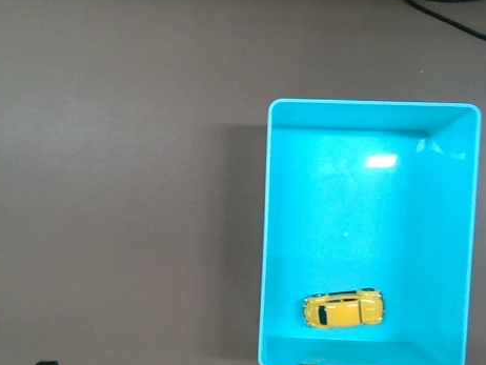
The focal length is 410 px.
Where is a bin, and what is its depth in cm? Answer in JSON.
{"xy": [364, 204], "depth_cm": 56.5}
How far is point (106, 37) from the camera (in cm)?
57.7
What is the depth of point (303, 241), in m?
0.571
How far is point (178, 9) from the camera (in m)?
0.571
